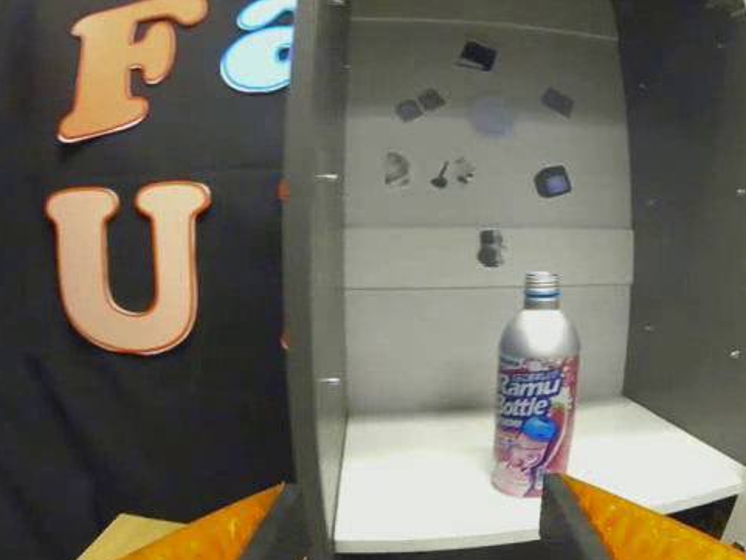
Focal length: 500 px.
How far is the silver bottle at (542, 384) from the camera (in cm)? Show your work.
Real size ≈ 6.2 cm
Opposite edges: (497, 382), (578, 387)
Apparent size = √((578 - 497)² + (387 - 382)²) = 81 px
Distance = focal length × real size / apparent size = 500 × 6.2 / 81 = 38.3 cm
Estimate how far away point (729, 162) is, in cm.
40.2
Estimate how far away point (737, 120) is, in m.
0.379
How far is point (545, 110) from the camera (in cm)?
59.4
